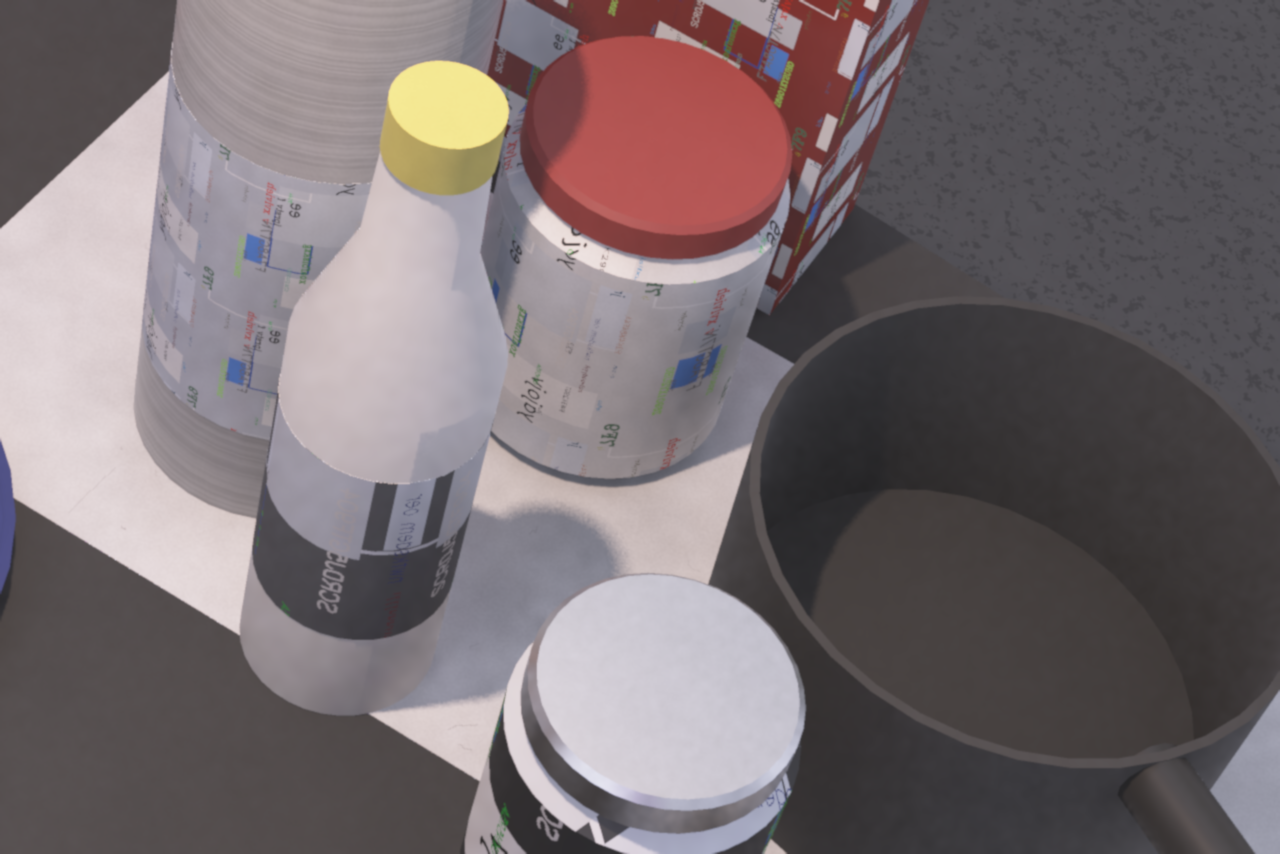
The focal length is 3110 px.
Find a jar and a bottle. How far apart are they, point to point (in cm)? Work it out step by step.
Jar: pixel (643, 728), depth ~ 77.1 cm
Bottle: pixel (383, 415), depth ~ 82.0 cm
Gap in the image plane ~ 10.4 cm
Depth gap = 82.0 - 77.1 = 4.9 cm
Straight-line distance = sqrt(gap in the image plane**2 + depth gap**2) = sqrt(10.4**2 + 4.9**2) = 11.5 cm
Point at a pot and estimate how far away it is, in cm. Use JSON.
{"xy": [1009, 585], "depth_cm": 100.4}
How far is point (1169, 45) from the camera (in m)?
2.269
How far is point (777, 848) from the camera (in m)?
0.929
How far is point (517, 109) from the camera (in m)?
1.060
